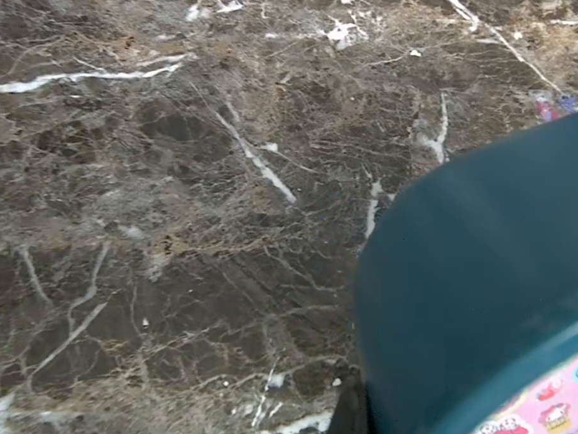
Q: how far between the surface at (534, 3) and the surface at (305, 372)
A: The distance is about 35.2 centimeters.
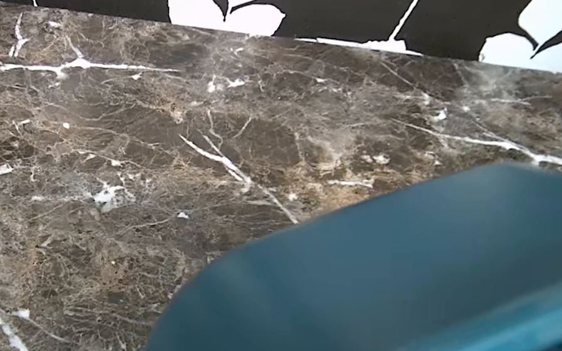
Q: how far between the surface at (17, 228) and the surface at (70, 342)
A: The distance is about 9.6 centimeters.
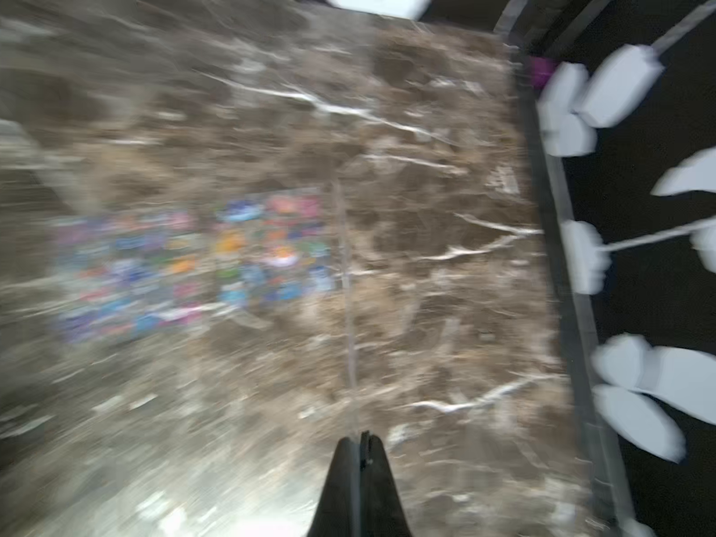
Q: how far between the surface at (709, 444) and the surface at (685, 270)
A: The distance is about 17.6 centimeters.
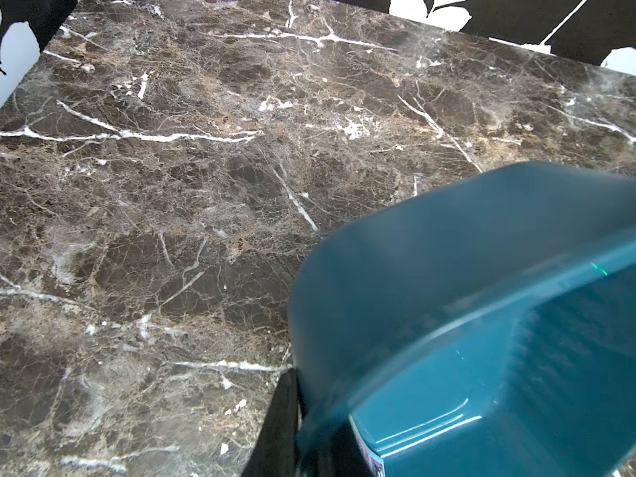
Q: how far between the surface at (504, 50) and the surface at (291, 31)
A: The distance is about 35.0 centimeters.
